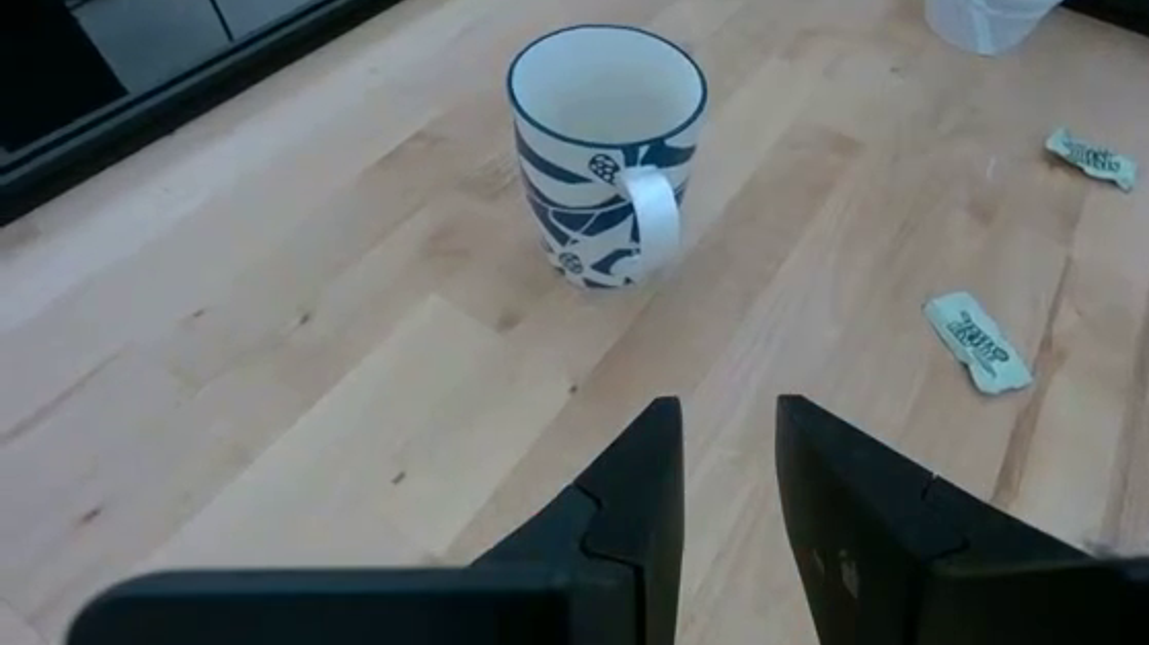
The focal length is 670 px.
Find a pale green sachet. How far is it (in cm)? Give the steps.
Pixel: (967, 327)
Opposite edges: (942, 296), (1011, 389)
Apparent size = sqrt((1011 - 942)^2 + (389 - 296)^2) = 116 px
Actual size: about 6.1 cm
Depth = focal length * actual size / apparent size = 670 * 6.1 / 116 = 35.2 cm
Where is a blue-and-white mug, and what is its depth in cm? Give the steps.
Pixel: (605, 85)
Opposite edges: (607, 25), (607, 286)
Apparent size = 286 - 25 = 261 px
Actual size: about 12.5 cm
Depth = focal length * actual size / apparent size = 670 * 12.5 / 261 = 32.1 cm
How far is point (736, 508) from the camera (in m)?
0.291
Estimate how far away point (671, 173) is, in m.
0.289
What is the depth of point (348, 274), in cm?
34.4
